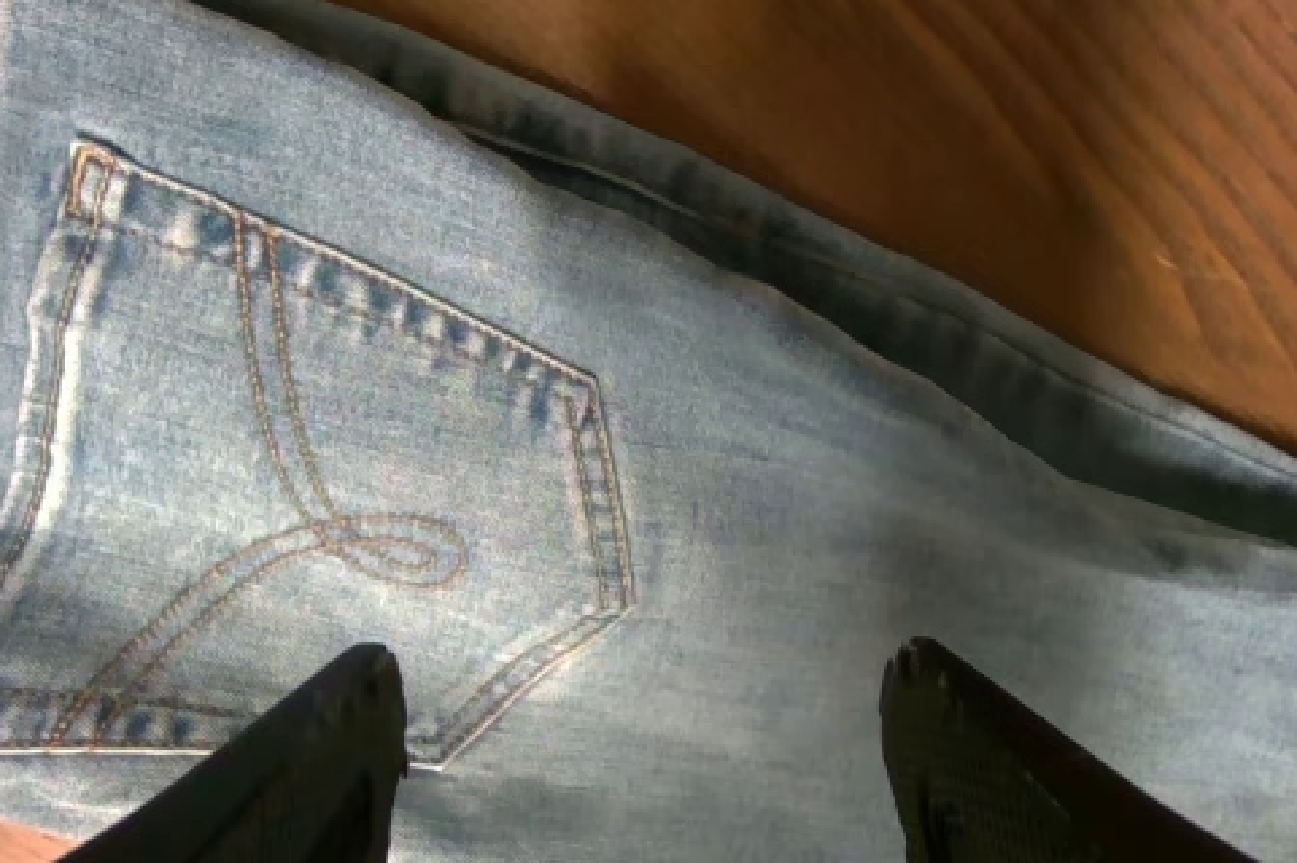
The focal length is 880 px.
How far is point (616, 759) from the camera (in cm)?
24.0
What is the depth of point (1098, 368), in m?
0.248
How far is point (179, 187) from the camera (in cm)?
17.2
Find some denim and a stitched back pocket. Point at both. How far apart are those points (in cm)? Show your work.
Denim: pixel (306, 354), depth ≈ 18.8 cm
Stitched back pocket: pixel (311, 481), depth ≈ 19.9 cm
Offset in the image plane ≈ 2.9 cm
Depth offset = 19.9 − 18.8 = 1.1 cm
Total distance = √(offset in the image plane² + depth offset²) = √(2.9² + 1.1²) = 3.1 cm
